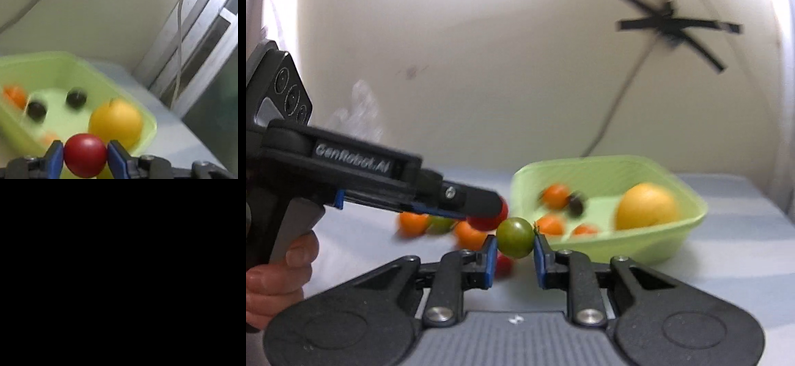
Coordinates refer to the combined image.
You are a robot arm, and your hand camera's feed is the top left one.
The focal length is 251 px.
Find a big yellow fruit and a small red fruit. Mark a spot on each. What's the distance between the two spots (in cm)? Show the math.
Big yellow fruit: at (116, 121), depth ≈ 27.5 cm
Small red fruit: at (85, 155), depth ≈ 13.4 cm
Gap across the image ≈ 3.3 cm
Depth gap = 27.5 - 13.4 = 14.1 cm
Straight-line distance = √(gap across the image² + depth gap²) = √(3.3² + 14.1²) = 14.5 cm
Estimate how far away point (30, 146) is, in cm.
21.9
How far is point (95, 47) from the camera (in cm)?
53.8
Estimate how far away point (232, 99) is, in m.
0.515
